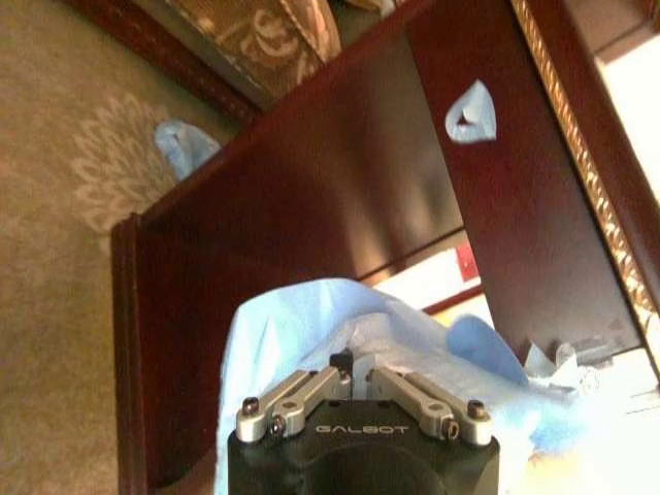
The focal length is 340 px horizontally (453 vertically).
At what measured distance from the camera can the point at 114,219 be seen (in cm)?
70.7

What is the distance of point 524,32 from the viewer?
0.398m

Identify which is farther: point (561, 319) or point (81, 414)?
point (81, 414)

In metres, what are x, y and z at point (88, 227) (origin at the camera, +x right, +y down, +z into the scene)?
(-0.486, -0.034, 0.657)

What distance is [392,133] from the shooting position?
1.867ft

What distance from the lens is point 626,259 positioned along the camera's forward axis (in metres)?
0.325

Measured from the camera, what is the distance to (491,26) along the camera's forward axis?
16.56 inches

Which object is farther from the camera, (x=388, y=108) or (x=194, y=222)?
(x=194, y=222)

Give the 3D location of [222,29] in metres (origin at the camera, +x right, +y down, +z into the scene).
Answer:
(-0.241, -0.356, 0.718)

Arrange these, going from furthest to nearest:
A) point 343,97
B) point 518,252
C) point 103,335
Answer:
point 103,335, point 343,97, point 518,252

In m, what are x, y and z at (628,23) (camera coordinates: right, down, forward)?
(2.016, -1.166, 2.298)

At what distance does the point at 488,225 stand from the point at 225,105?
2.854 feet

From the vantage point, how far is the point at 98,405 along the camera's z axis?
58.5cm

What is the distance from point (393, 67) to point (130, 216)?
21.50 inches

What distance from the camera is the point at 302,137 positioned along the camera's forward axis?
57.6cm

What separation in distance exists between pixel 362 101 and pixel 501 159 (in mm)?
232

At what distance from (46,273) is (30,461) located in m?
0.225

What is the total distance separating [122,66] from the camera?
83.1 cm

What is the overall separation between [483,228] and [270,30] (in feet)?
2.024

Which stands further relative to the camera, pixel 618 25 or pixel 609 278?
pixel 618 25

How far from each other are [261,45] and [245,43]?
3.8 centimetres

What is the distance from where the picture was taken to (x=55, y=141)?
653 mm

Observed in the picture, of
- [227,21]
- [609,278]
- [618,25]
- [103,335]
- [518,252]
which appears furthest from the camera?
[618,25]
